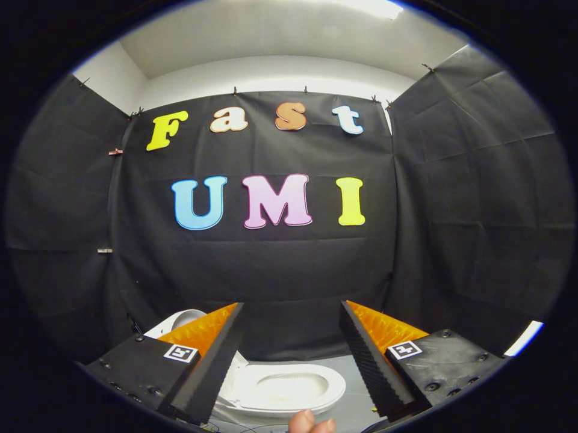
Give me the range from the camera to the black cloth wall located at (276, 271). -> About 38.3 inches.
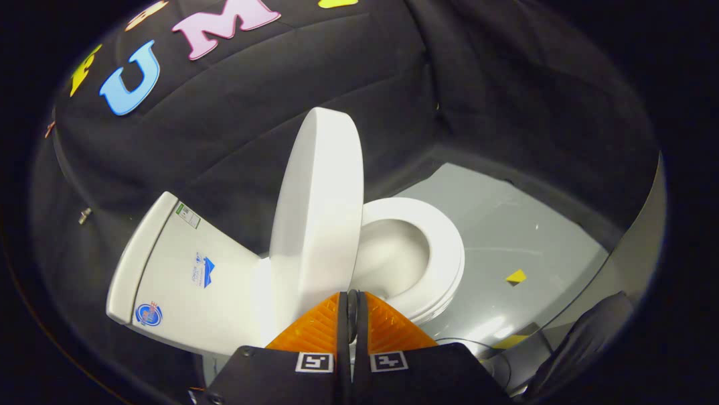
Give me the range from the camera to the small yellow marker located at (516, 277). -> About 21.8 inches.
